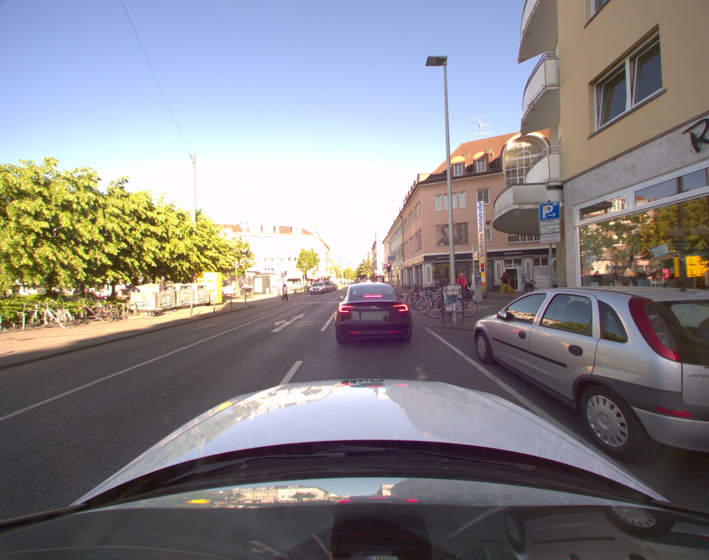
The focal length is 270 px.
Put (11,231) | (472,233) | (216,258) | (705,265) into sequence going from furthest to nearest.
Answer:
(472,233)
(216,258)
(11,231)
(705,265)

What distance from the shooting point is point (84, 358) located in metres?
6.12

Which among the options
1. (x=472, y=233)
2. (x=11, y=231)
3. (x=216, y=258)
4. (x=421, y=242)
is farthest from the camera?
(x=421, y=242)

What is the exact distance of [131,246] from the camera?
14.2 metres

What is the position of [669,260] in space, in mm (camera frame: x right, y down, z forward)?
(6860, -393, 5876)

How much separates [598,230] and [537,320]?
24.5 feet

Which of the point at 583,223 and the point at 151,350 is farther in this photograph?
the point at 583,223

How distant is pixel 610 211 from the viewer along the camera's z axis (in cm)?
822

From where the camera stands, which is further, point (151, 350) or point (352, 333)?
point (151, 350)

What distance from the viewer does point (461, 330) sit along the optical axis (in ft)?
24.7

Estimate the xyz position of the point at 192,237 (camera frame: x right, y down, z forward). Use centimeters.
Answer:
(-1140, -277, 1816)

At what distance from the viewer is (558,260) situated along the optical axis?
424 inches

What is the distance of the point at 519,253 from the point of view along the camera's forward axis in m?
24.2

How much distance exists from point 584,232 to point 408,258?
27.8 meters

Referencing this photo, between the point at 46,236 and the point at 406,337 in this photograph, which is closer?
the point at 406,337

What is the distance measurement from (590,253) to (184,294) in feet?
64.6

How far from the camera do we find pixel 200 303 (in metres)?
17.7

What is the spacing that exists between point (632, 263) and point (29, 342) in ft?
55.0

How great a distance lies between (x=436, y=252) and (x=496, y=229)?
568 inches

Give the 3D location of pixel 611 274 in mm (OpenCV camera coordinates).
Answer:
(7770, -135, 8184)

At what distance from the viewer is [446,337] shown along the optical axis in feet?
22.5

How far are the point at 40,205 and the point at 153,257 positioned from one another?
507 cm

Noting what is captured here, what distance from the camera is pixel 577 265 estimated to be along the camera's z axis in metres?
8.17
